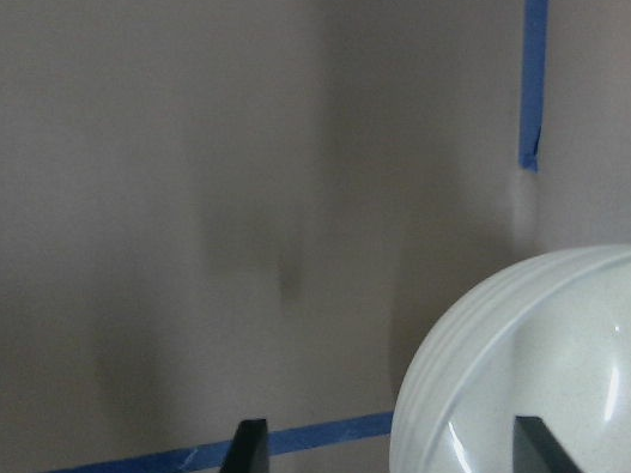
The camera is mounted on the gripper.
Prompt: how far away is the spot at <73, 459> from the camera in this shot
Response: ~19.8 centimeters.

Prompt: Estimate the distance from the camera to the spot at <207, 471>.
Response: ~21.0 centimeters.

Prompt: What is the distance between the camera and the spot at <364, 114>?
Response: ~19.7 centimeters.

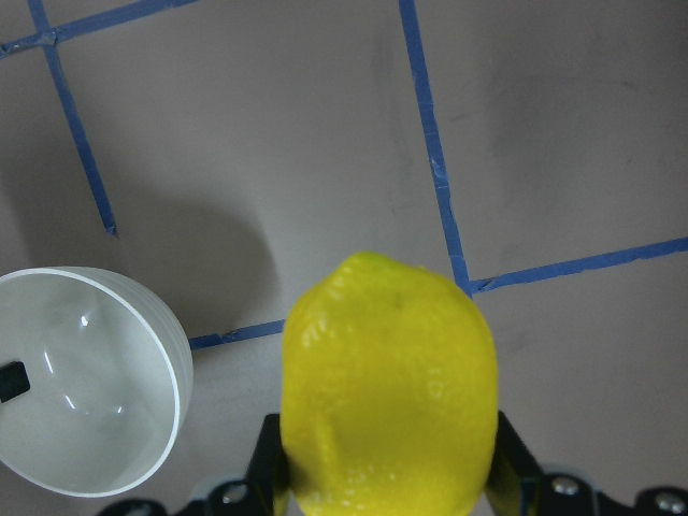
Prompt: how far away is the spot at <602, 460> from the camera in this shot
Response: ~39.5 centimeters.

Prompt: Estimate the distance from the camera to the spot at <483, 243>.
Response: ~35.7 centimeters.

Prompt: What is the distance between the camera and the spot at <245, 396>?
Response: ~40.3 centimeters.

